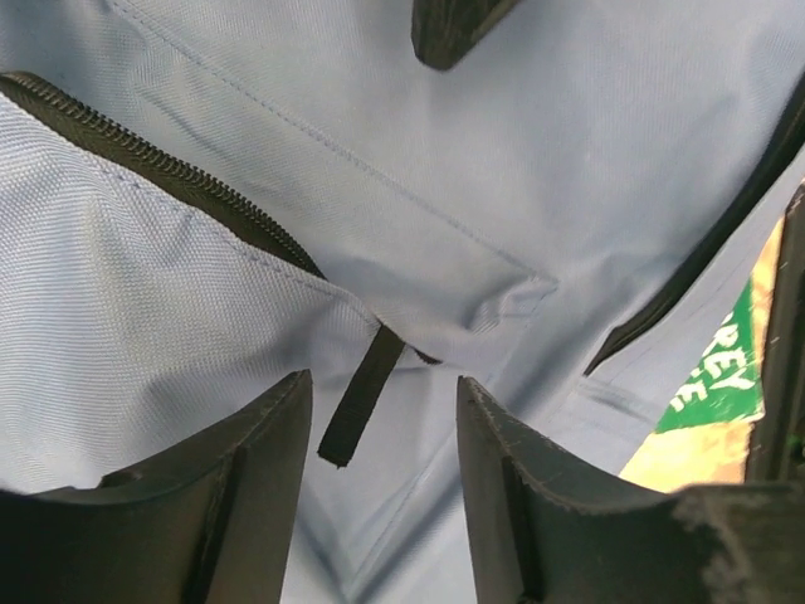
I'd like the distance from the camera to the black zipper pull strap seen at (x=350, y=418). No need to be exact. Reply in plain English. It's about 140 mm away.
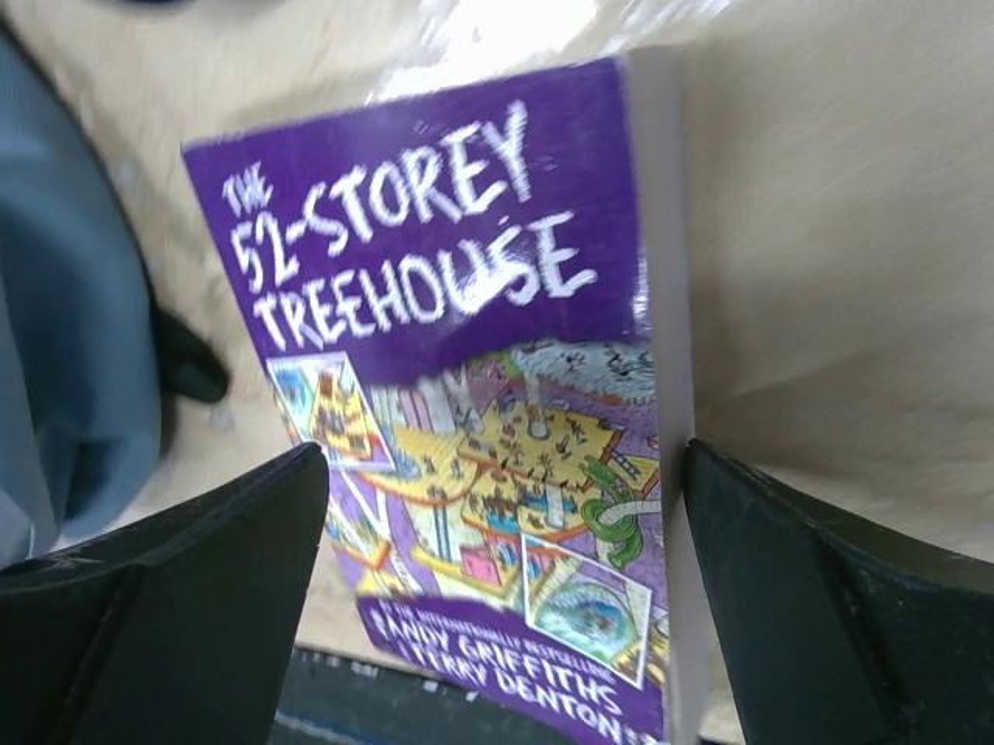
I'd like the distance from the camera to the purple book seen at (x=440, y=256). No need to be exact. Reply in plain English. It's about 127 mm away.
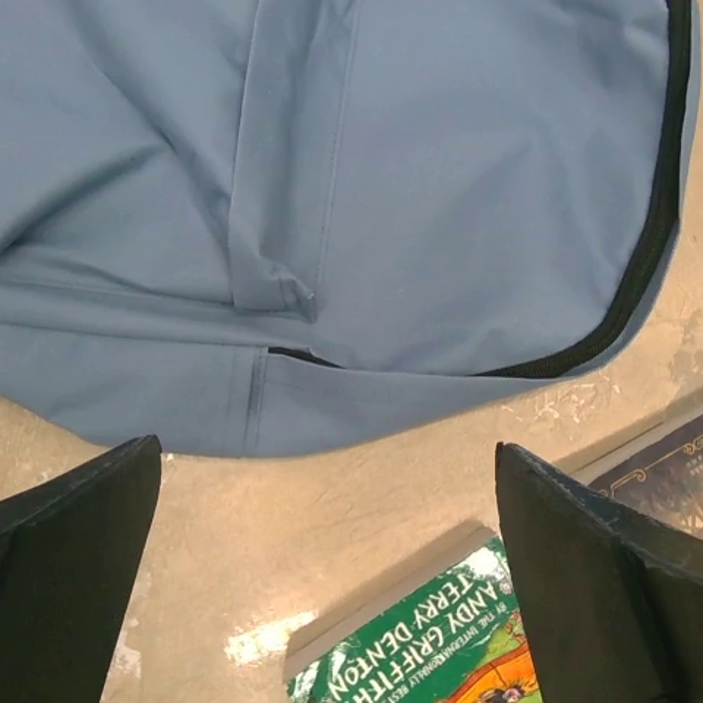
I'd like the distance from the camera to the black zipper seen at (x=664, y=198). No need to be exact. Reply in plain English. It's about 293 mm away.
